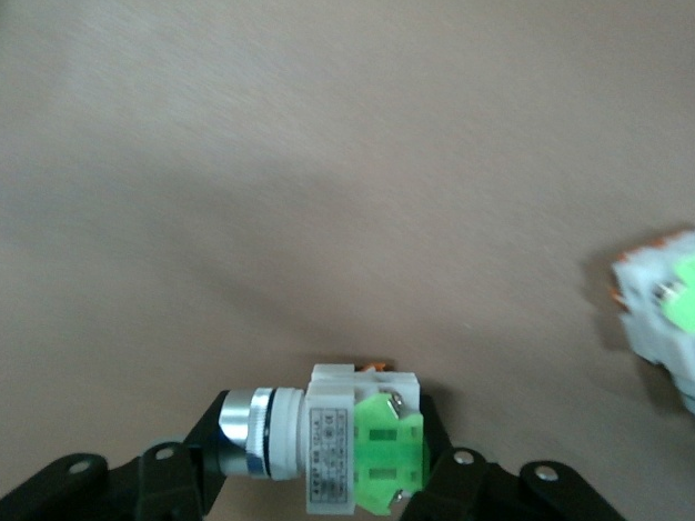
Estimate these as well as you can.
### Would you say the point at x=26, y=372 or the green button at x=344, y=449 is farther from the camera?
the point at x=26, y=372

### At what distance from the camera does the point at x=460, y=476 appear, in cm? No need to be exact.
10 cm

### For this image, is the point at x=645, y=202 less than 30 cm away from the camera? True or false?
true

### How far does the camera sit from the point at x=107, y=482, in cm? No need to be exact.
11 cm

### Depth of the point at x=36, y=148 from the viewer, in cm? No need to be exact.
16 cm

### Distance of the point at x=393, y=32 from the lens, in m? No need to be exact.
0.14 m

